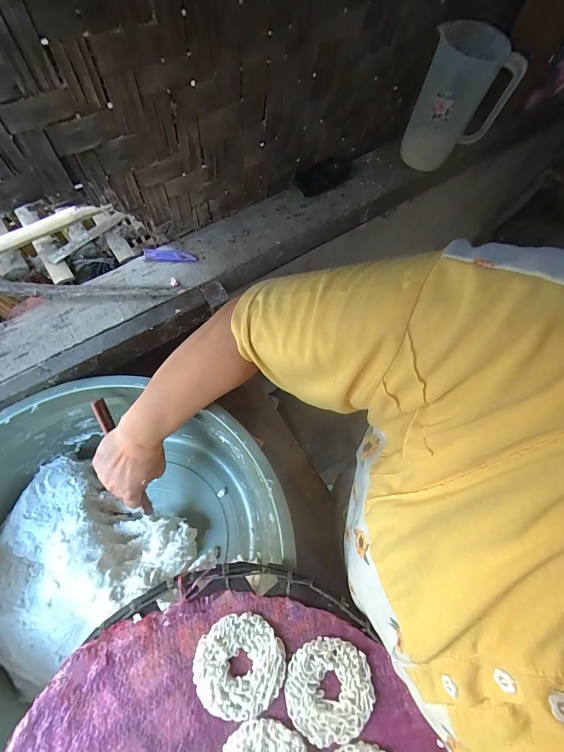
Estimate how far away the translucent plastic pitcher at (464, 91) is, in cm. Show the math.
Endpoints: (477, 20), (429, 171)
Real span: about 28.5 cm
Apparent span = sqrt((477 - 429)^2 + (171 - 20)^2) = 158 px
Focal length: about 320 px
Distance from the camera = focal length * real span / apparent span = 320 * 28.5 / 158 = 57.7 cm
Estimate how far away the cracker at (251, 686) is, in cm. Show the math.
Endpoints: (242, 613), (242, 722)
Real span: about 10.1 cm
Apparent span = 722 - 613 = 109 px
Distance from the camera = focal length * real span / apparent span = 320 * 10.1 / 109 = 29.7 cm
